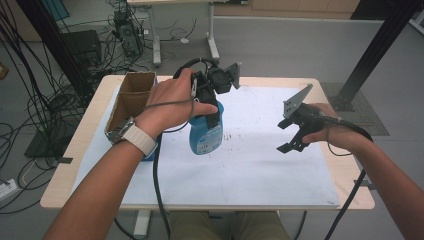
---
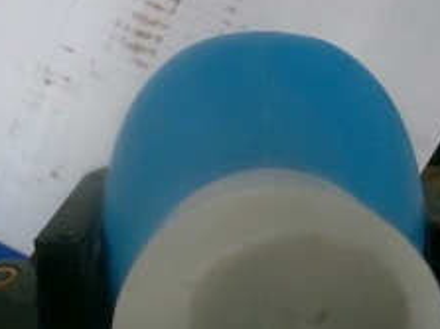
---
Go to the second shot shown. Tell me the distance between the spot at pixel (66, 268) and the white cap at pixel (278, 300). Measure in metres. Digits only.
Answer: 0.039
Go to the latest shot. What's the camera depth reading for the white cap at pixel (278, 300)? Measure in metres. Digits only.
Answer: 0.058
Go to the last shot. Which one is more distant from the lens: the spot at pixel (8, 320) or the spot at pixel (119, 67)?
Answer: spot at pixel (119, 67)
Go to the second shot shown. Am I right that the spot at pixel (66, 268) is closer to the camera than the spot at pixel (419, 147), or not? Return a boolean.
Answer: true
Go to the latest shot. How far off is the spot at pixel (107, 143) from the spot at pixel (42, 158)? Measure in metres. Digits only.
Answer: 0.059
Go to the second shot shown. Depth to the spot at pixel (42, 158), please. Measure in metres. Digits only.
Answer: 0.352
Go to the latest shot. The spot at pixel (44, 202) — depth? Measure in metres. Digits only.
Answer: 0.358
